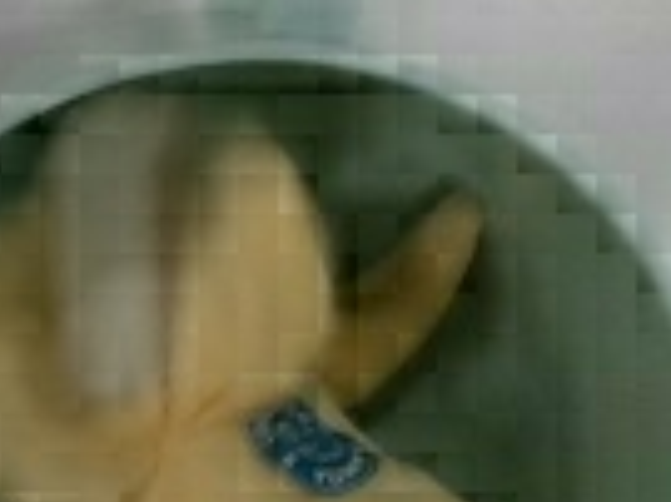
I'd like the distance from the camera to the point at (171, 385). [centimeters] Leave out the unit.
22
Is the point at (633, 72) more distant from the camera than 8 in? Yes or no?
yes
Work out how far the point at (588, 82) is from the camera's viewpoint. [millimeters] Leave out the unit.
272
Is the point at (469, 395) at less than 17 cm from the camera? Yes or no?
no
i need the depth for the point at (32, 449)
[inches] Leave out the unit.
9
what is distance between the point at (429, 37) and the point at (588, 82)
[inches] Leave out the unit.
1
